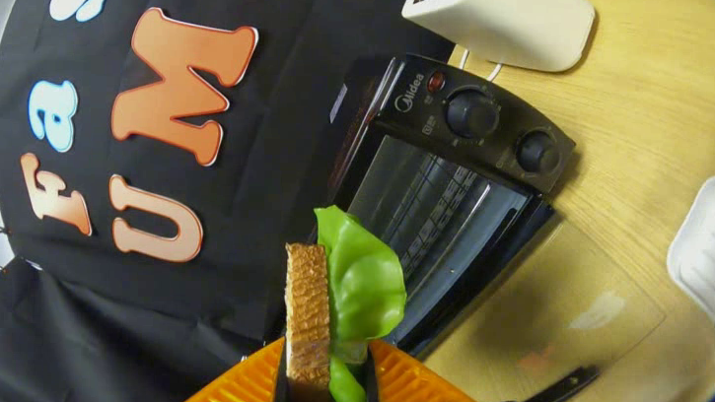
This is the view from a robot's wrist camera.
**Question:** The spot at [395, 40] — depth?
**Answer:** 55 cm

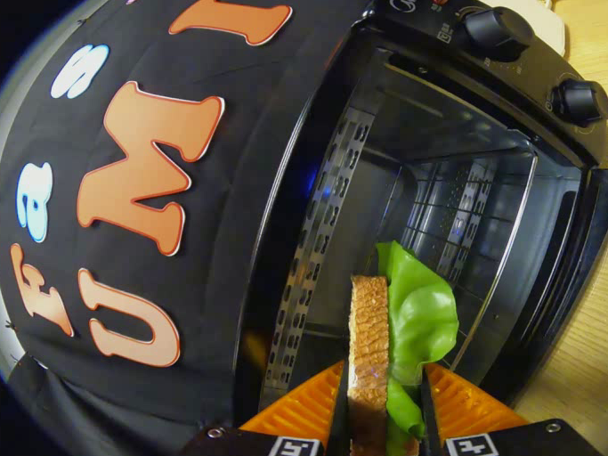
**Question:** The spot at [431, 351] — depth?
**Answer:** 10 cm

